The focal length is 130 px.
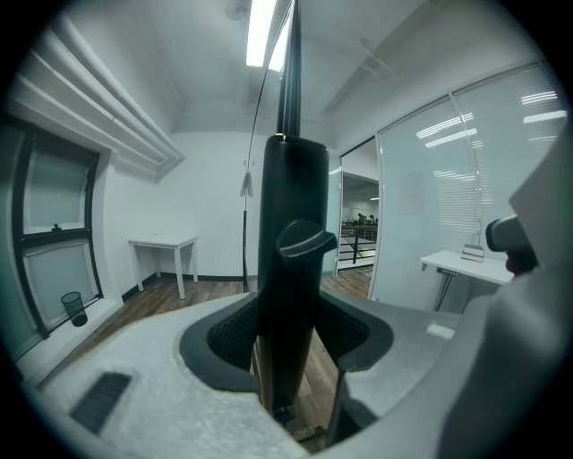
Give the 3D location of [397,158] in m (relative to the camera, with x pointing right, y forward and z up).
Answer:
(1.360, 1.289, 0.859)

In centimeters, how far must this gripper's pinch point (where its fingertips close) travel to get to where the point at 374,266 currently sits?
197.1

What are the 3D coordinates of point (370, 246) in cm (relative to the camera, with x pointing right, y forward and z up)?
(223.4, 328.2, -49.6)

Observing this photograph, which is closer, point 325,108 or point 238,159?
point 238,159

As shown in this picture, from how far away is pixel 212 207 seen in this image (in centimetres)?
197.2

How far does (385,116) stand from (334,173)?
1291 millimetres

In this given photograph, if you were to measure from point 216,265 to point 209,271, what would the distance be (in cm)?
15.0

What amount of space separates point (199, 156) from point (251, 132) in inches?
38.30

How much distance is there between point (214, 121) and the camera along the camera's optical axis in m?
1.885

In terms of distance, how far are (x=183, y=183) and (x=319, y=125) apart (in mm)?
2827

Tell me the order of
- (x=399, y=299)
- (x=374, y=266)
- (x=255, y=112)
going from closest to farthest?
(x=399, y=299), (x=374, y=266), (x=255, y=112)

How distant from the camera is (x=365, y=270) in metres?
2.785

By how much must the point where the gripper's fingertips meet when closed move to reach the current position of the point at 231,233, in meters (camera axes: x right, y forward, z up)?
(-0.898, 1.964, -0.041)

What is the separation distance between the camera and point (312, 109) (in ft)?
7.720

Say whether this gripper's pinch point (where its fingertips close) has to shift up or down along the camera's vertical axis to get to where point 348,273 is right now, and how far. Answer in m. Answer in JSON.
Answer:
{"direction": "down", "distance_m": 0.909}

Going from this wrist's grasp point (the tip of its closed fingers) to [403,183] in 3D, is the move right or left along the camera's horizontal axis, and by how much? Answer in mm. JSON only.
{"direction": "right", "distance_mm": 1351}

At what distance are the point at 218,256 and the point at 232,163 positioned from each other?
1540 millimetres

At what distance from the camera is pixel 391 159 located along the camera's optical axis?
4.457 ft

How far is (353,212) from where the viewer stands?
308.2 centimetres

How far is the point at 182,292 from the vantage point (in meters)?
1.412

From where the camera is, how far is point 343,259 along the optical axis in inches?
116.97

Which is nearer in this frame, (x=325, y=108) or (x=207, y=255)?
(x=207, y=255)

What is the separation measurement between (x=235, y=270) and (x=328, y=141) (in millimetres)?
3051

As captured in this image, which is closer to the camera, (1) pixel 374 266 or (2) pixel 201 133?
(1) pixel 374 266

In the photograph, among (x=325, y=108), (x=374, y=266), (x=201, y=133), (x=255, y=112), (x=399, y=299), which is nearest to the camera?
(x=399, y=299)

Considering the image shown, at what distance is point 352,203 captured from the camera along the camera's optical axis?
3.063m

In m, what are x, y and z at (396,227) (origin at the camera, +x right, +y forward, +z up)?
(1.303, 1.359, 0.005)
